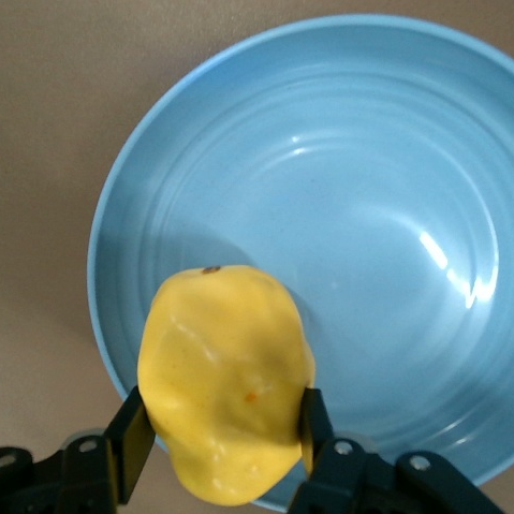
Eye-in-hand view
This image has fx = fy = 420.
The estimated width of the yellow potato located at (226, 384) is 6 cm.
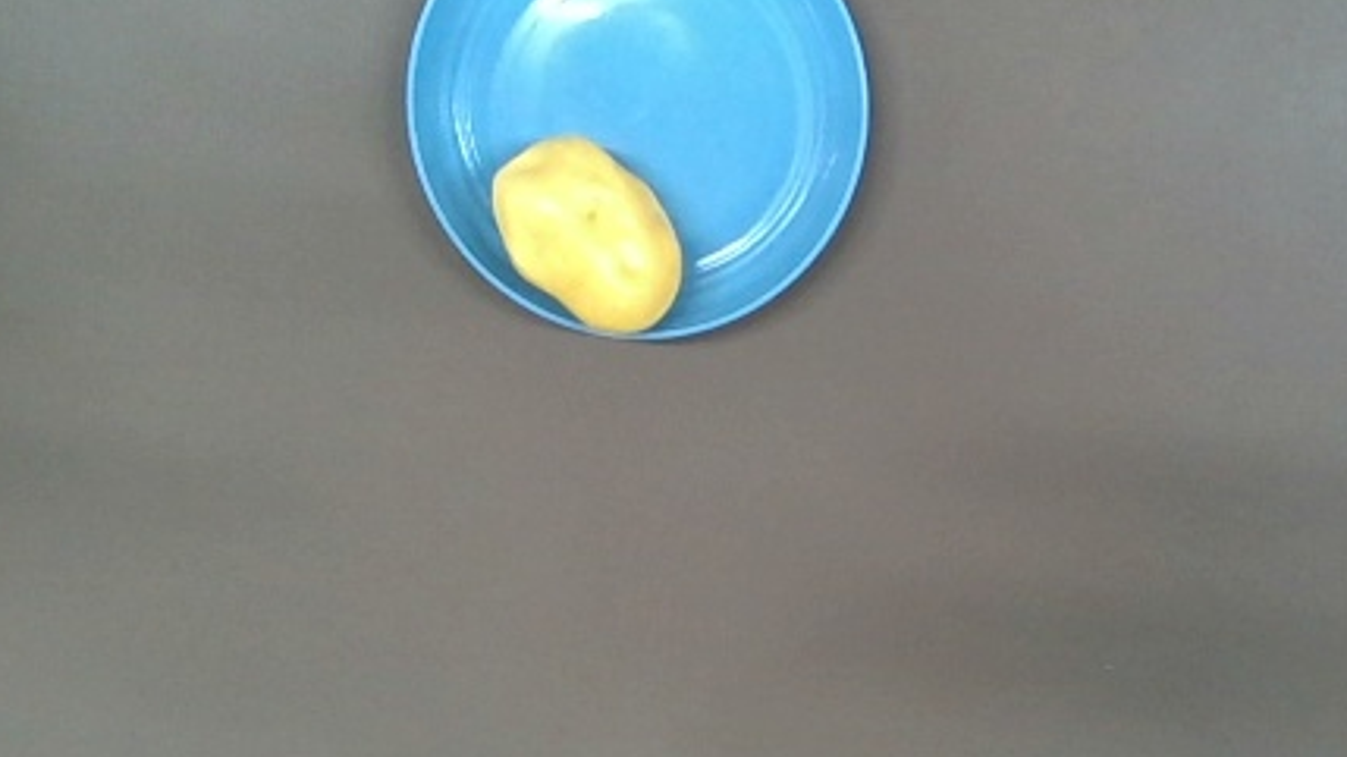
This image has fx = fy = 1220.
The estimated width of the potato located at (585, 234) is 6 cm.
